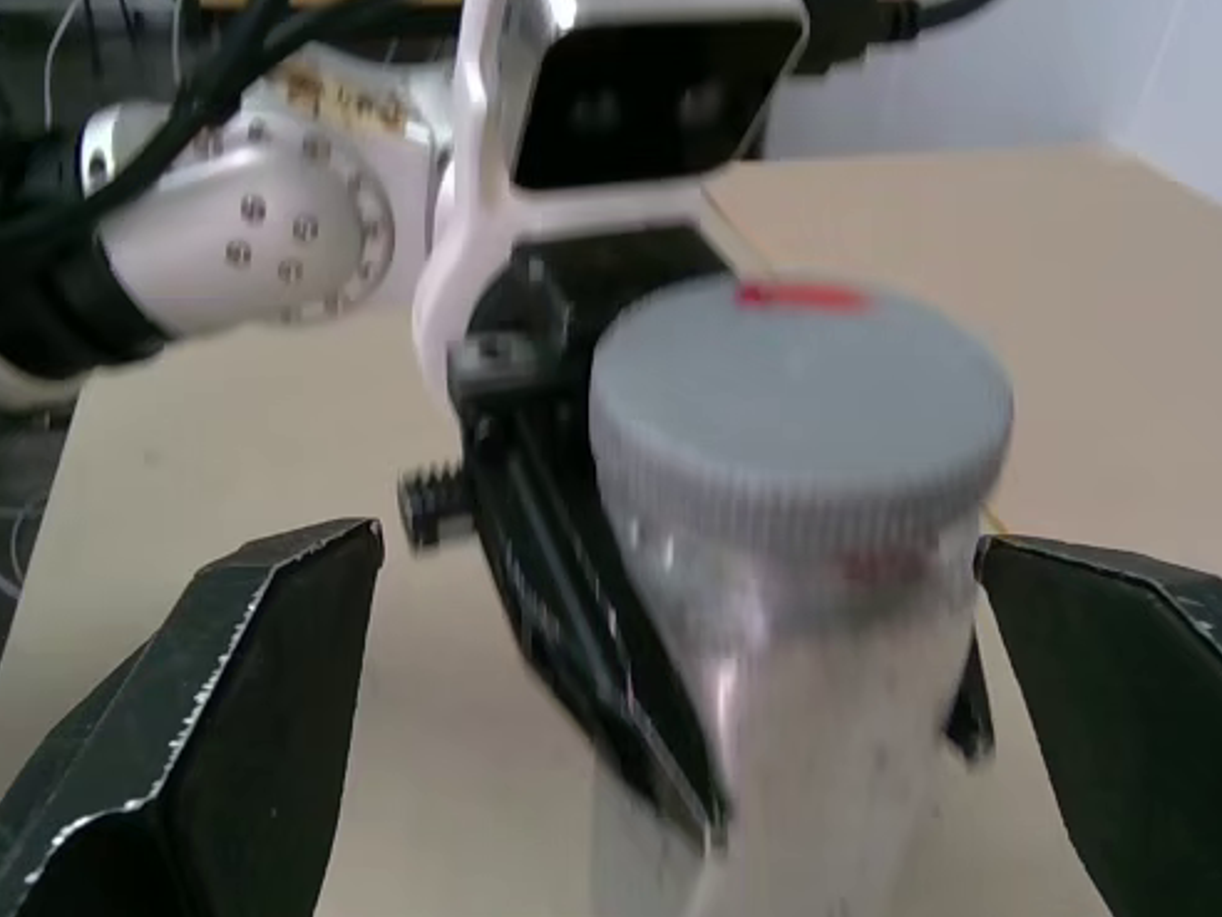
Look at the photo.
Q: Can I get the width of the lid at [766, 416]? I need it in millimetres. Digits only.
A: 45
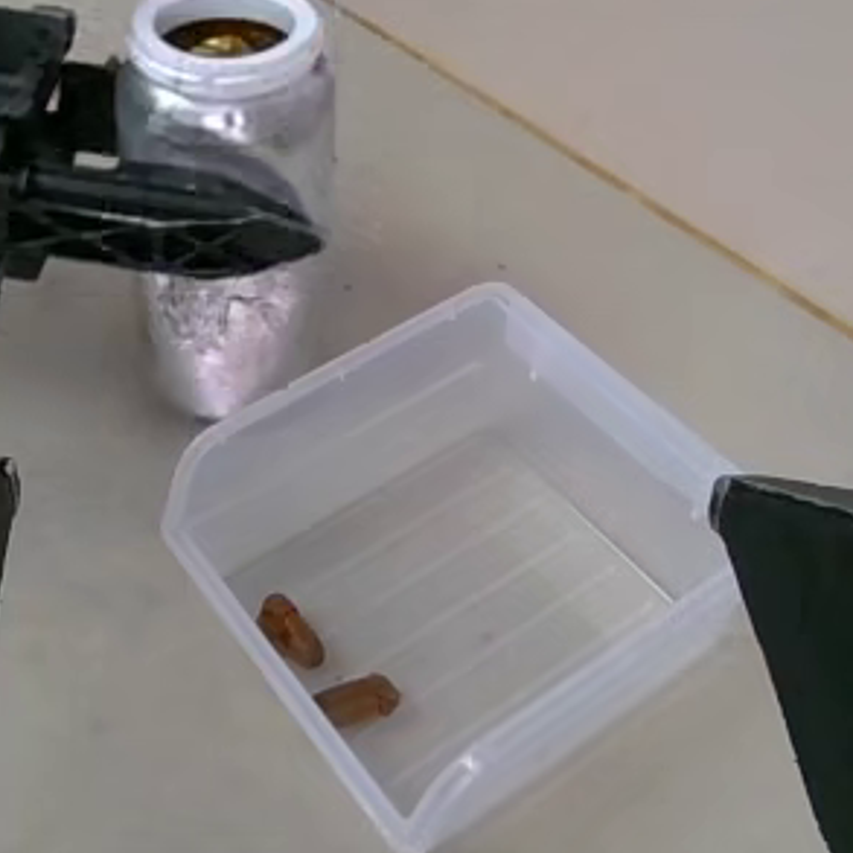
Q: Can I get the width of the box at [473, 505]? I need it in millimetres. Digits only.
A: 110
